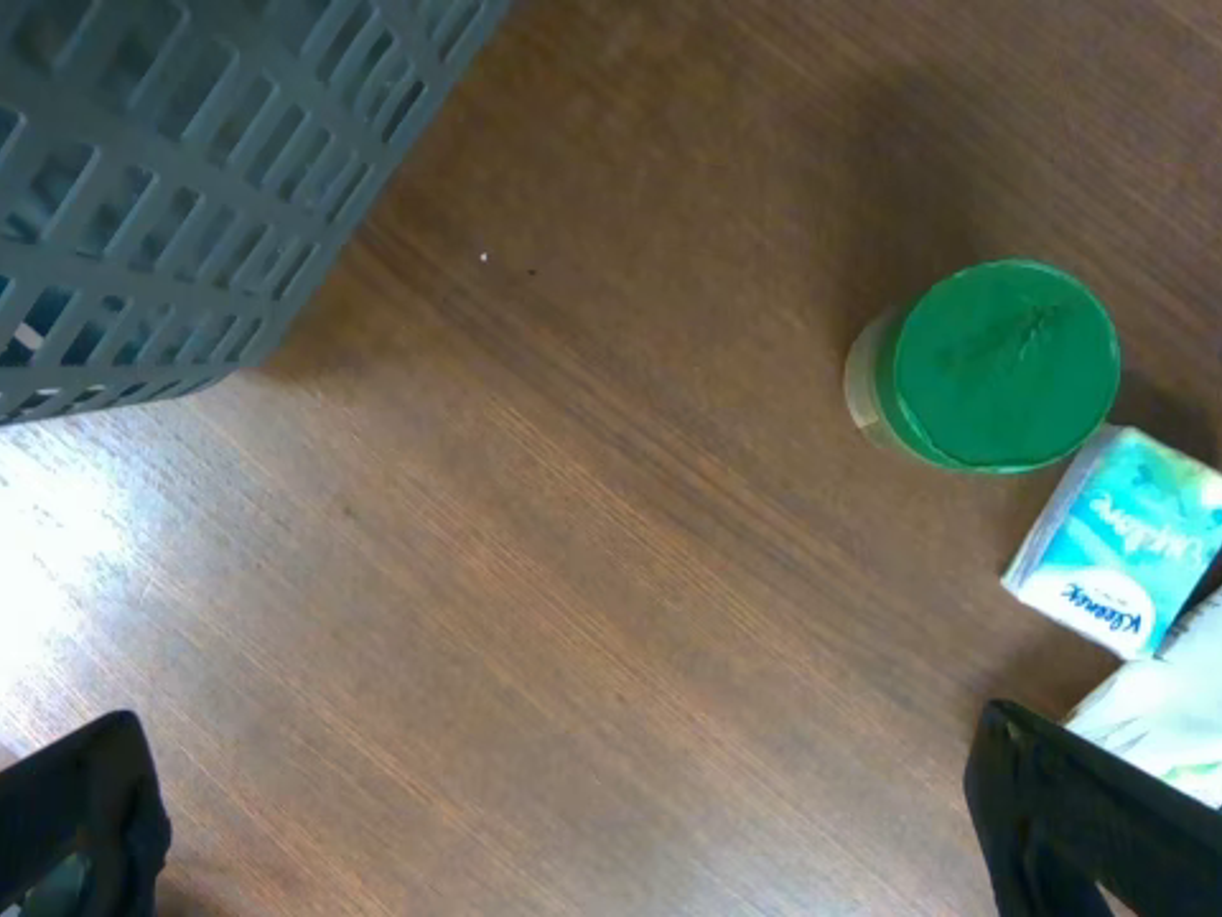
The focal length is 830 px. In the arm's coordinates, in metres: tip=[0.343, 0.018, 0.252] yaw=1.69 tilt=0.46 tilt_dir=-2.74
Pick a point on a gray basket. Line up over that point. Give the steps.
Gray basket: at (70, 177)
Going straight down, the gripper lands at: (649, 528)
Error right in the picture ≈ -0.126 m
Error up in the picture ≈ 0.095 m
Picture right, in the arm's axes = (cos(yaw), sin(yaw)) = (cos(1.69), sin(1.69)) = (-0.119, 0.993)
Picture up, in the arm's axes = (-sin(yaw), cos(yaw)) = (-0.993, -0.119)
Move = error right · picture right + error up · picture up = -0.126 · (-0.119, 0.993) + 0.095 · (-0.993, -0.119) = (-0.079, -0.136) m
New position = tip + move = (0.343, 0.018) + (-0.079, -0.136) = (0.264, -0.118) m
Length of the move = √((-0.079)² + (-0.136)²) = 0.157 m
Lined up before the move (within 0.02 m)? 0.157 ≥ 0.02, so no
